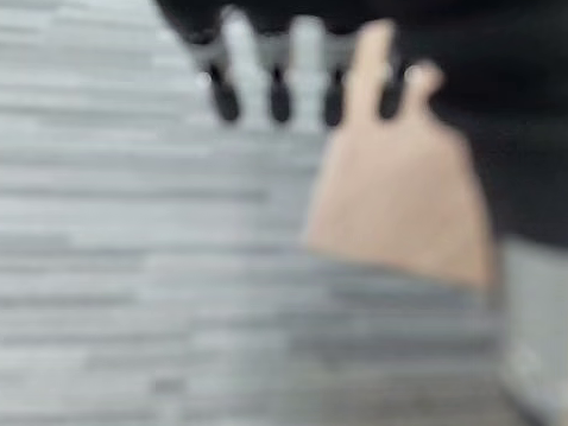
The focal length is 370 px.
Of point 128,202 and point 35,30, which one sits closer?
point 128,202

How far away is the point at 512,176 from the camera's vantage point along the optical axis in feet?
0.24

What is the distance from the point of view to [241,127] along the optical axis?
2.252 ft

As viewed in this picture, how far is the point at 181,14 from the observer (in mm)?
98

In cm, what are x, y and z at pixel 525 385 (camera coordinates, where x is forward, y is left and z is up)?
(10.6, -7.5, -5.3)

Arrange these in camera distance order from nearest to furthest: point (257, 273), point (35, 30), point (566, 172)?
point (566, 172), point (257, 273), point (35, 30)

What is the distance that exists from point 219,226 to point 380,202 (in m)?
0.25

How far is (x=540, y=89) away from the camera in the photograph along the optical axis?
60mm

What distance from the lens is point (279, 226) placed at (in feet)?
1.85

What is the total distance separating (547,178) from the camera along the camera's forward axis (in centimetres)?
6.9

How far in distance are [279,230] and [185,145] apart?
9.20 inches

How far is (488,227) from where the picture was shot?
8.7 cm

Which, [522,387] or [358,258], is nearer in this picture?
[522,387]

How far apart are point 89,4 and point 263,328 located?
32.38 inches

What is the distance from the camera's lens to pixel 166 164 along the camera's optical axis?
2.066 feet

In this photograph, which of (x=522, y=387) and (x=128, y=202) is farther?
(x=128, y=202)

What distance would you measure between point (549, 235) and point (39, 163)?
0.70 meters

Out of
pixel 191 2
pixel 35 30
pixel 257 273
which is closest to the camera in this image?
pixel 191 2

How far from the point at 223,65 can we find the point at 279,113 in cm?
2.8

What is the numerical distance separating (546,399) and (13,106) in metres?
0.83

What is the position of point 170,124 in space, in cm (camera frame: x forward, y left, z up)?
(68.4, 19.7, 15.4)

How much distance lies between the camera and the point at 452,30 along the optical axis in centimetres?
6.2

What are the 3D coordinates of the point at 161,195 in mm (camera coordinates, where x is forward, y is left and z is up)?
(592, 187, 25)
